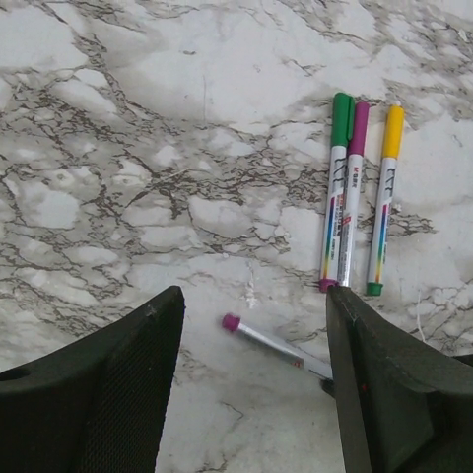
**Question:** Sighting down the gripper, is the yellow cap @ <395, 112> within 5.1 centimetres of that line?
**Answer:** No.

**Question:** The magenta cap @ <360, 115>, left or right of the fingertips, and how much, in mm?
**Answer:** About 68 millimetres to the right.

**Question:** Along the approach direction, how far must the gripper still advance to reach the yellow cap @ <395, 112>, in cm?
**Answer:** 19 centimetres along the approach axis.

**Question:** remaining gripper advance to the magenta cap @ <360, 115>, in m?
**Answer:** 0.18 metres ahead.

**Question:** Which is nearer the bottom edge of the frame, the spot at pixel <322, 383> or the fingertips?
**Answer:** The spot at pixel <322, 383> is nearer the bottom of the frame than the fingertips.

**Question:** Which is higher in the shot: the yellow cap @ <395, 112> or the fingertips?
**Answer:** The yellow cap @ <395, 112> is higher in the shot.

